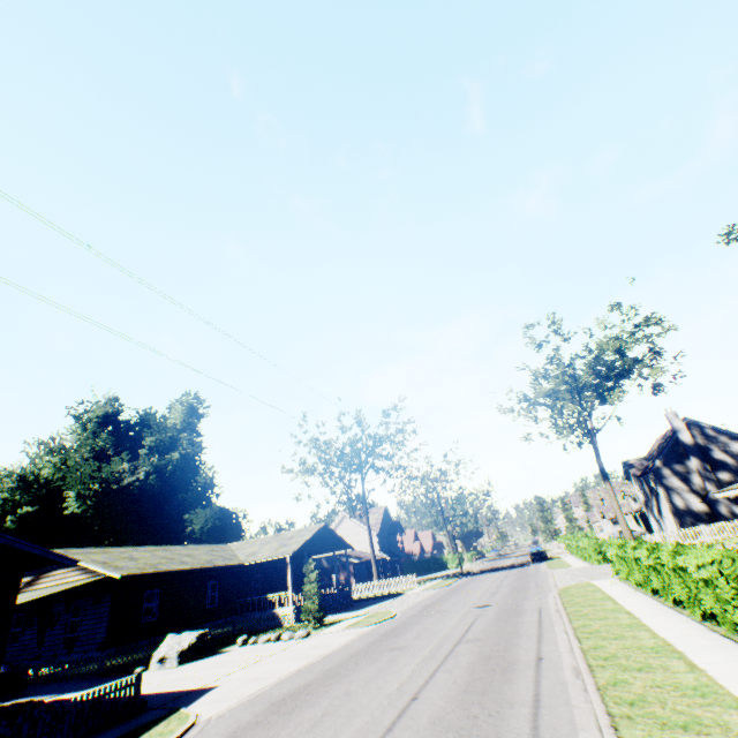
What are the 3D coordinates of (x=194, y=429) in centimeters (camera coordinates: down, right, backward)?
(804, -2320, -4900)

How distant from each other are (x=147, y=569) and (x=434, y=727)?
21348 millimetres

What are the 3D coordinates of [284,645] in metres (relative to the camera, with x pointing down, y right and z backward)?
(13.74, -4.22, -18.36)

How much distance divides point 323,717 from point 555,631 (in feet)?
26.4

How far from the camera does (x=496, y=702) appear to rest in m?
7.42

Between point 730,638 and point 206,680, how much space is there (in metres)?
16.2

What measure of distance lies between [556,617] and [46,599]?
22.9m

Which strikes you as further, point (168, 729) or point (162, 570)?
point (162, 570)

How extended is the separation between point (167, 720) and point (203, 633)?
11.3 m

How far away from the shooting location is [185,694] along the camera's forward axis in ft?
40.5

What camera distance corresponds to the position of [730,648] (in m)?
7.72

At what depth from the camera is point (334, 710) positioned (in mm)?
8469

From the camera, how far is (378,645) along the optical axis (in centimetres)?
1445

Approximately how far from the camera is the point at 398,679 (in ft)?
32.4

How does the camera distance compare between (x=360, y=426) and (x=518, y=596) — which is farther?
(x=360, y=426)

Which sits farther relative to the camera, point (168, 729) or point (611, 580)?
point (611, 580)

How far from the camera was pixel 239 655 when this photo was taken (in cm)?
1775

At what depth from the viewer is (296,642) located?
60.0ft

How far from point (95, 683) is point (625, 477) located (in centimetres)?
5507

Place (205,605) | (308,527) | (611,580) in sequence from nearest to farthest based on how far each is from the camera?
(611,580)
(205,605)
(308,527)

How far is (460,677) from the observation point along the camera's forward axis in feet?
30.3

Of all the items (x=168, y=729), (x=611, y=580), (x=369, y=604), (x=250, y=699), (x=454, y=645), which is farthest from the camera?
(x=369, y=604)

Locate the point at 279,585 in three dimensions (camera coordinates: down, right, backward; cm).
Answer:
(1946, -805, -3322)
